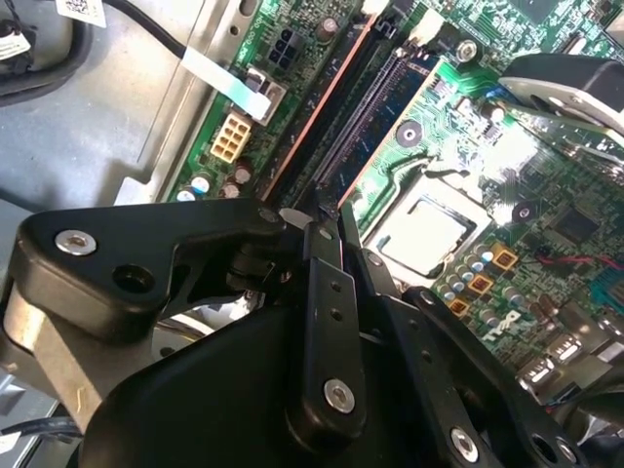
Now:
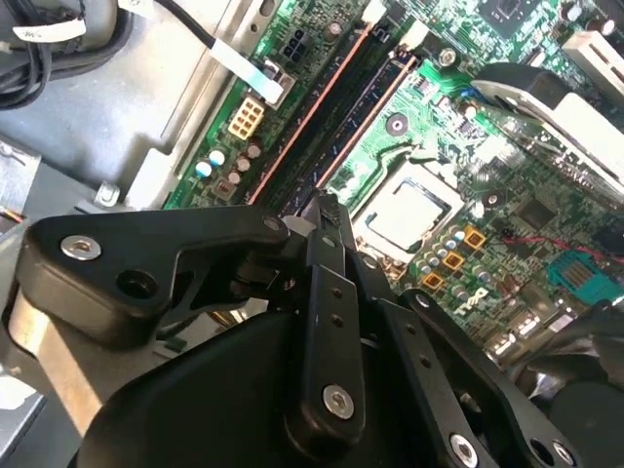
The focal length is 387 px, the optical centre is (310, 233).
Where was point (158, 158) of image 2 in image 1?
[135, 188]
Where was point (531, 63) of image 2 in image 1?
[569, 52]
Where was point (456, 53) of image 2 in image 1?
[477, 45]
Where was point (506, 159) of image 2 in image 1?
[539, 166]
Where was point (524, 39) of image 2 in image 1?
[559, 23]
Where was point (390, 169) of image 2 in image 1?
[403, 185]
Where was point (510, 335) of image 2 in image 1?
[547, 361]
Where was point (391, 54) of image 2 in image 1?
[399, 51]
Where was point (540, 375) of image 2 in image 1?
[592, 417]
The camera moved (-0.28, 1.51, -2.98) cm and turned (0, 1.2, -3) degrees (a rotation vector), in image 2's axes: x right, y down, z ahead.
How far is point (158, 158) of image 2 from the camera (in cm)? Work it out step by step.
Match in image 1: (135, 188)
Lens distortion: small
Without the rotation = (135, 188) rotated by (0, -1.2, 3) degrees = (128, 178)
Disparity in x = 128 - 158 = -30 px
Pixels from centre = 128 - 310 = -182 px
Depth = (focal length · move right - pixels from centre · move ahead) / disparity = (387 · (-0.28) - (-182) · (-2.98)) / (-30) = (-108.36 - 542.36) / (-30) = -650.72 / (-30) = 21.7 cm
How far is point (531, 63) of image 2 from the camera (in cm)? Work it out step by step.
Match in image 1: (569, 52)
Lens distortion: small
Without the rotation = (569, 52) rotated by (0, -1.2, 3) degrees = (566, 68)
Disparity in x = 566 - 531 = 35 px
Pixels from centre = 566 - 310 = 256 px
Depth = (focal length · move right - pixels from centre · move ahead) / disparity = (387 · (-0.28) - 256 · (-2.98)) / 35 = (-108.36 - (-762.88)) / 35 = 654.52 / 35 = 18.7 cm
